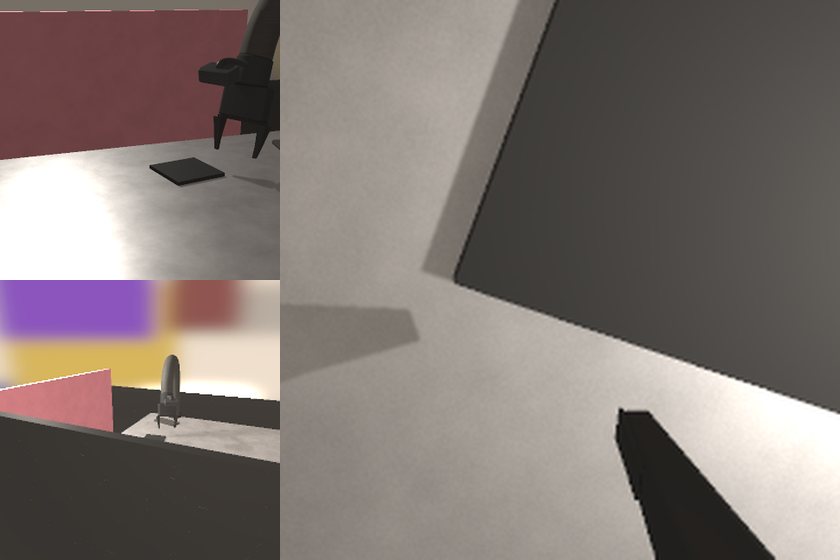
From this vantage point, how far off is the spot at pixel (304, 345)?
18.3 cm, roughly.

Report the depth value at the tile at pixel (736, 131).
The depth is 18.2 cm.

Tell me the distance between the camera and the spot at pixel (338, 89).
Close to 17.0 cm.

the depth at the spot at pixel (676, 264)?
Maybe 18.8 cm.

